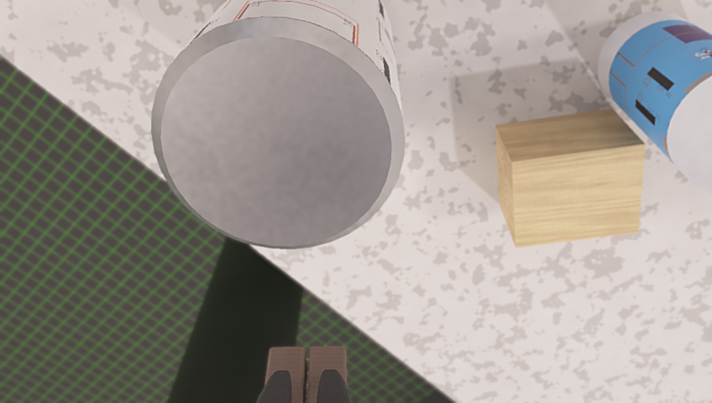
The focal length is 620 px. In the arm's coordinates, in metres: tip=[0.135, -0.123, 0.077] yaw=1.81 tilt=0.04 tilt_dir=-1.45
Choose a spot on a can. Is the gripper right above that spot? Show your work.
Can: at (283, 120)
Going straight down, the gripper lands at: (335, 121)
Error right in the image: about -0.008 m
Error up in the image: about 0.047 m
Image right, in the arm's axes = (cos(yaw), sin(yaw)) = (cos(1.81), sin(1.81)) = (-0.237, 0.972)
Image up, in the arm's axes = (-sin(yaw), cos(yaw)) = (-0.972, -0.237)
Move = error right * image right + error up * image up = -0.008 * (-0.237, 0.972) + 0.047 * (-0.972, -0.237) = (-0.044, -0.019) m
Goal = tip + move = (0.135, -0.123) + (-0.044, -0.019) = (0.091, -0.142) m
Length of the move = sqrt((-0.044)^2 + (-0.019)^2) = 0.048 m
Lined up (within 0.02 m)? 0.048 >= 0.02, so no
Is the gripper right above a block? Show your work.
Block: at (569, 177)
Going straight down, the gripper lands at: (335, 121)
Error right in the image: about 0.101 m
Error up in the image: about -0.008 m
Image right, in the arm's axes = (cos(yaw), sin(yaw)) = (cos(1.81), sin(1.81)) = (-0.237, 0.972)
Image up, in the arm's axes = (-sin(yaw), cos(yaw)) = (-0.972, -0.237)
Move = error right * image right + error up * image up = 0.101 * (-0.237, 0.972) + (-0.008) * (-0.972, -0.237) = (-0.016, 0.100) m
Goal = tip + move = (0.135, -0.123) + (-0.016, 0.100) = (0.119, -0.023) m
Length of the move = sqrt((-0.016)^2 + 0.100^2) = 0.101 m
Lined up (within 0.02 m)? 0.101 >= 0.02, so no
